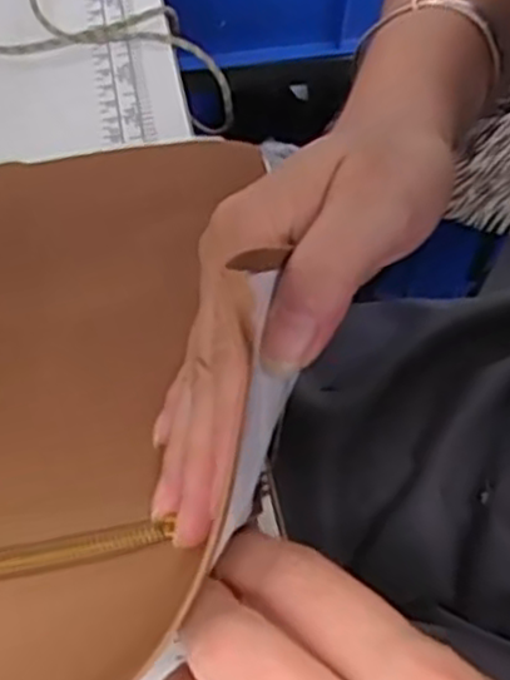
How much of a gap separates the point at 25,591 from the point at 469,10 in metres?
0.272

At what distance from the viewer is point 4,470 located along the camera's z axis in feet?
0.935

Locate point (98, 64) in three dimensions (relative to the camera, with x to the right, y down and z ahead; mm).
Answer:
(-72, -127, 379)

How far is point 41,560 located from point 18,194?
0.154 metres

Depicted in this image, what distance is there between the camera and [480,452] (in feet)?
1.524

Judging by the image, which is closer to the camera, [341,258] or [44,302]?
[341,258]

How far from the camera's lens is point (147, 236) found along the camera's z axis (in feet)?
1.090

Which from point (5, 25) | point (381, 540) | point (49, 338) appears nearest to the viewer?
point (49, 338)

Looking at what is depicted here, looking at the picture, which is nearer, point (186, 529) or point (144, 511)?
point (186, 529)

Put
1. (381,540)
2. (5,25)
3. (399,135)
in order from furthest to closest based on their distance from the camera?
1. (381,540)
2. (5,25)
3. (399,135)

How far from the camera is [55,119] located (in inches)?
14.30

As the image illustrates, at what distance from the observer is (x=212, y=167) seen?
1.157 feet

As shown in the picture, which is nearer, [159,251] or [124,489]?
[124,489]

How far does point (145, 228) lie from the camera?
33.4 centimetres

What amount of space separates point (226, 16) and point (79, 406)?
1.610 feet

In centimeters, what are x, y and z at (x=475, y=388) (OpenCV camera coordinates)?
(12.0, 2.6, 48.1)

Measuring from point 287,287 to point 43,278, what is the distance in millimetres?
120

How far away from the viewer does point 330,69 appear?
2.560ft

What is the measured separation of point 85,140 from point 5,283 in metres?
0.079

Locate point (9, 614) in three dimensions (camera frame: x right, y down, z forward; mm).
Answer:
(-76, 84, 256)

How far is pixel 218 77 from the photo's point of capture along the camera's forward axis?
39.2 cm

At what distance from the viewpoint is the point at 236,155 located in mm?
357

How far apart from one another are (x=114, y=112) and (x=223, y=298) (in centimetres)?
15.7
